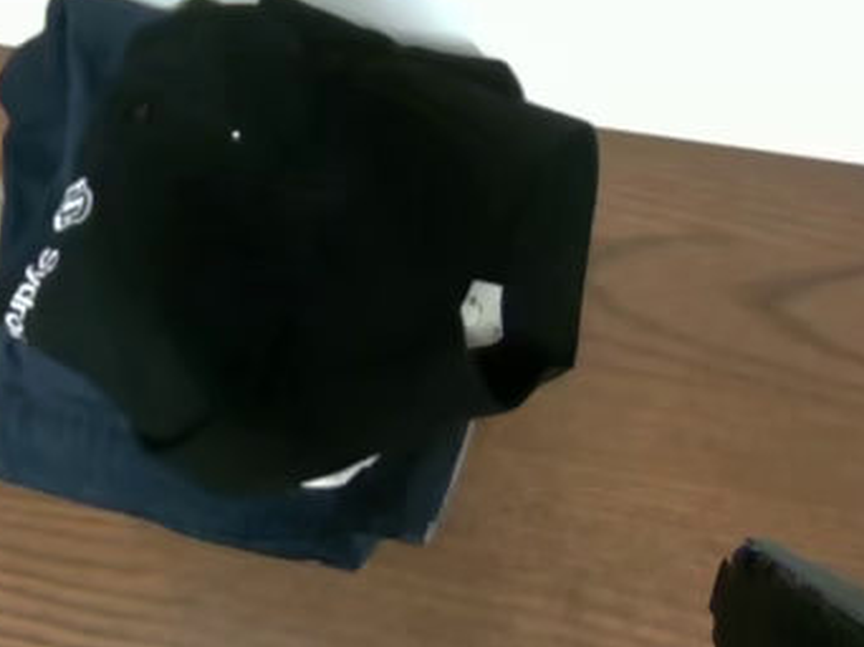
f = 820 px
Measured against the claw, the tiny white logo @ (77, 198) lies left.
The remaining forward travel before the fingers are even with the black garment @ (329, 173) is 26.5 centimeters.
As far as I can tell, the tiny white logo @ (77, 198) is 33.7 centimeters from the camera.
